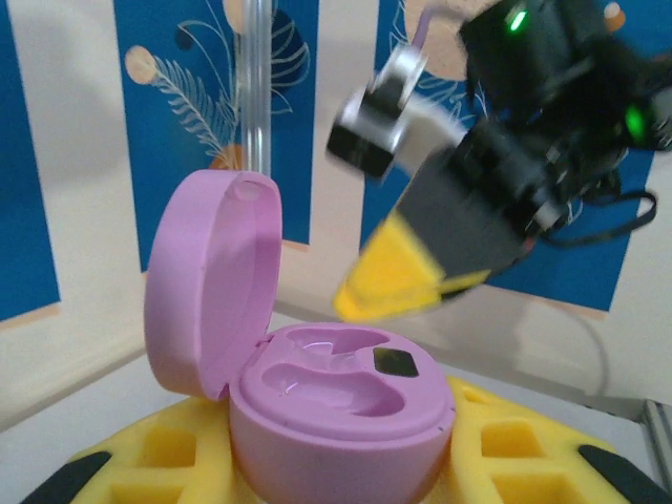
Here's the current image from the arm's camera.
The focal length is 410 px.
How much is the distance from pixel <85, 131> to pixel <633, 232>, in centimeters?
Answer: 76.0 centimeters or so.
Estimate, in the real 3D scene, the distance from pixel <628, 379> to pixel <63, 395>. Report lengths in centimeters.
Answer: Roughly 83.0 centimeters in a straight line.
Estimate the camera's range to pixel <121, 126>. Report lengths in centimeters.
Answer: I'd estimate 57.9 centimeters.
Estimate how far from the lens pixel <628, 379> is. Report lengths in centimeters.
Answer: Roughly 62.4 centimeters from the viewpoint.
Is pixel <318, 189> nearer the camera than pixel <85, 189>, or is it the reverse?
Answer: Should be pixel <85, 189>.
